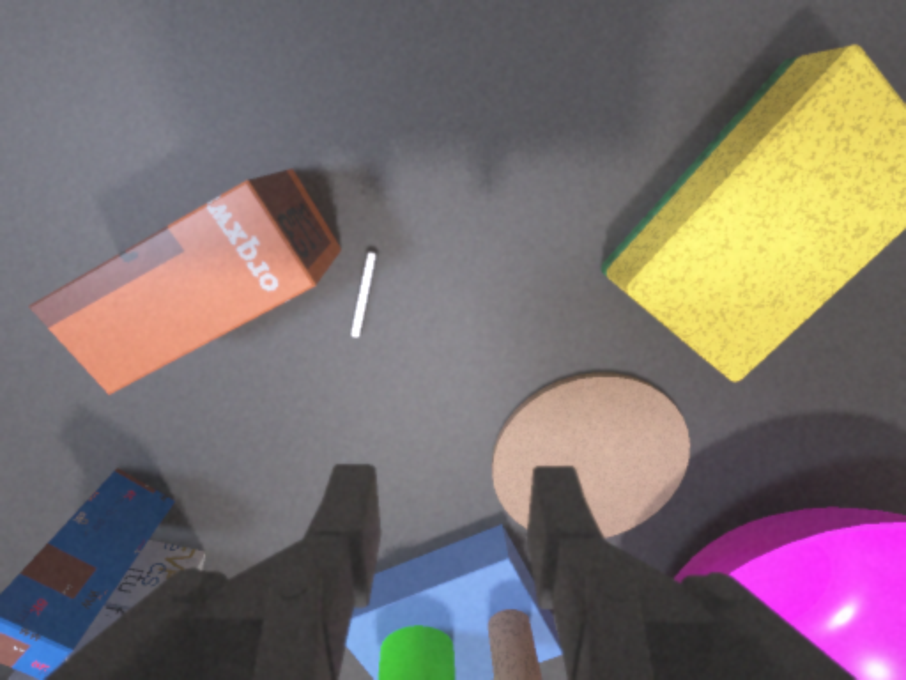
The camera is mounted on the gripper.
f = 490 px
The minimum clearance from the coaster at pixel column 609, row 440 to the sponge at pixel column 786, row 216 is 0.9 in.
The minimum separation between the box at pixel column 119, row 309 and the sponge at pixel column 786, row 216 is 4.1 in.
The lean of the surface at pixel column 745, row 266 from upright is 90°.
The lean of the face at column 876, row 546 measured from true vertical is 52°.
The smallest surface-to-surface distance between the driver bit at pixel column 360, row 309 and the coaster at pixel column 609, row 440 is 3.0 in.
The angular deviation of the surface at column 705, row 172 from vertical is 1°.
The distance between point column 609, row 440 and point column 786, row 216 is 4.5 in.
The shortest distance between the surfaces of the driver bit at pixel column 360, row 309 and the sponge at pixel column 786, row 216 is 3.5 in.
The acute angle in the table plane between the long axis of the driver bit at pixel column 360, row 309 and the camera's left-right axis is 75°.
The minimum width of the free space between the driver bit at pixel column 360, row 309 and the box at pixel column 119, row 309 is 0.4 in.
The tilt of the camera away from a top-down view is 23°.
